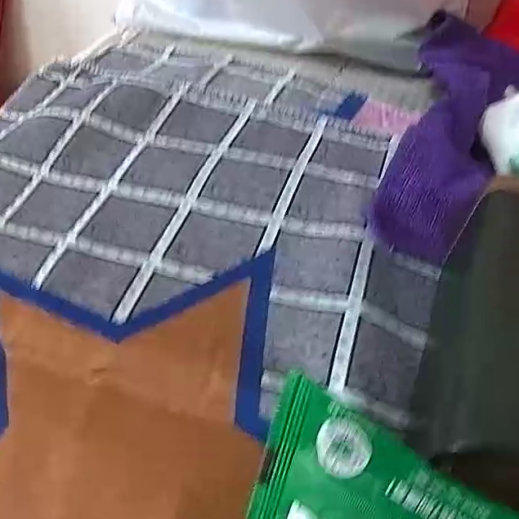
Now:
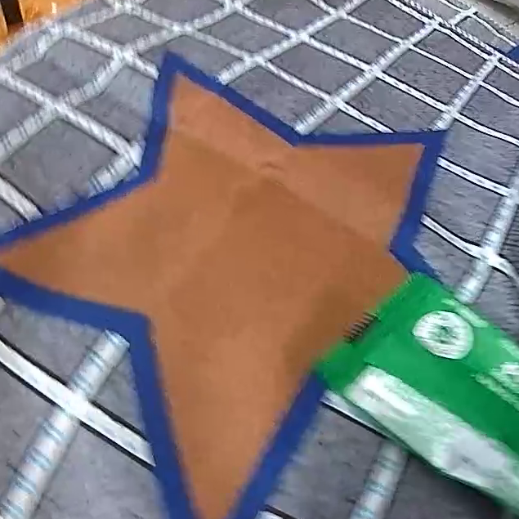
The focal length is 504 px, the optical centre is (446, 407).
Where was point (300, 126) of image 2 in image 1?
[118, 313]
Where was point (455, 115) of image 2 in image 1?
[280, 225]
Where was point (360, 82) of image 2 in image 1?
[175, 225]
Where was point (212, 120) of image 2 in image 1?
[37, 337]
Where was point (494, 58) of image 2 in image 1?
[319, 127]
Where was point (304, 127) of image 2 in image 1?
[122, 312]
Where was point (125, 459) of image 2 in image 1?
out of view
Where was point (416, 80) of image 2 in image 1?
[233, 195]
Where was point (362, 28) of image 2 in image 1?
[170, 151]
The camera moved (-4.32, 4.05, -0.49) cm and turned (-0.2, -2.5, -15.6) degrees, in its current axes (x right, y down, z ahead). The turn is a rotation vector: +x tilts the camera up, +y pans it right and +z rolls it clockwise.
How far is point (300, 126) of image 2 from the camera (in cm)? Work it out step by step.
Match in image 1: (118, 313)
Lens distortion: too large to triangulate
Estimated depth ≈ 16.3 cm
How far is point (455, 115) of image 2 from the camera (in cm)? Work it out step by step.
Match in image 1: (280, 225)
Lens distortion: too large to triangulate
Estimated depth ≈ 20.7 cm
